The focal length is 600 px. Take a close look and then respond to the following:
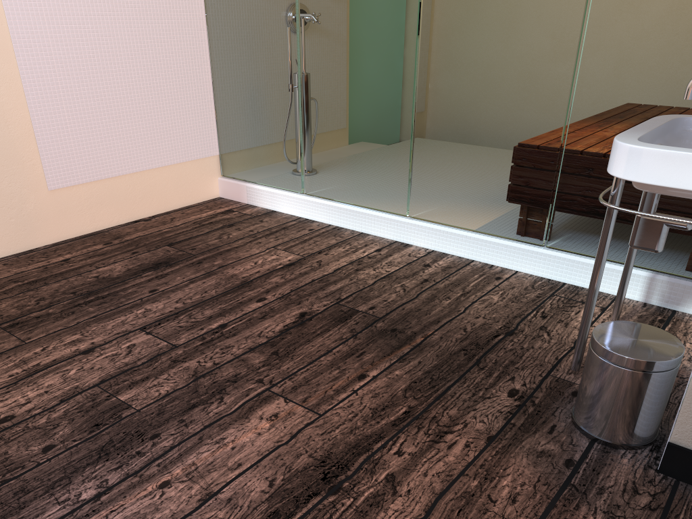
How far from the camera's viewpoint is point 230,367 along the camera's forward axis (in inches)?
75.8

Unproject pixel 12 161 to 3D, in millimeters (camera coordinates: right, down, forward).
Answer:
(-1503, -551, 2698)

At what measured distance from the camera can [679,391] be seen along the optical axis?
181 centimetres

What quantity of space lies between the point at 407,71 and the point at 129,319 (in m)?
1.59

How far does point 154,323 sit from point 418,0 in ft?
5.62

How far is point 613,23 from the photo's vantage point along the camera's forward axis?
6.95 feet

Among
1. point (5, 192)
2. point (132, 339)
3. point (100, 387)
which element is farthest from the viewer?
point (5, 192)

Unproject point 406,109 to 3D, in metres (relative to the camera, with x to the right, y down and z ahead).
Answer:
(0.28, -0.79, 2.74)

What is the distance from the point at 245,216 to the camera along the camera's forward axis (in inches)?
133

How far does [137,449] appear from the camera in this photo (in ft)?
5.15

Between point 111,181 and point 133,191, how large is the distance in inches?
5.6

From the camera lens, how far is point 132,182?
3.21 meters

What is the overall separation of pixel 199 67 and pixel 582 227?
2.24 m

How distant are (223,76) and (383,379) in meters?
2.26

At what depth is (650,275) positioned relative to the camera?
7.61ft

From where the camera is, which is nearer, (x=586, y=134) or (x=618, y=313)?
(x=618, y=313)

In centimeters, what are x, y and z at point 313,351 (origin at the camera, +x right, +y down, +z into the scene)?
(-11, 23, 202)

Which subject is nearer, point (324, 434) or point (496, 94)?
point (324, 434)

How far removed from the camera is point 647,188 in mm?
1477

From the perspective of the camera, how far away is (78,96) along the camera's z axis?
9.38 feet

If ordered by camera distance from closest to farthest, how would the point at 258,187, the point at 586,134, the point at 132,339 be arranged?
the point at 132,339 → the point at 586,134 → the point at 258,187

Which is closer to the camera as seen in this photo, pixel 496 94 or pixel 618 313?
pixel 618 313

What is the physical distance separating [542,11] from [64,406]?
2.14 m
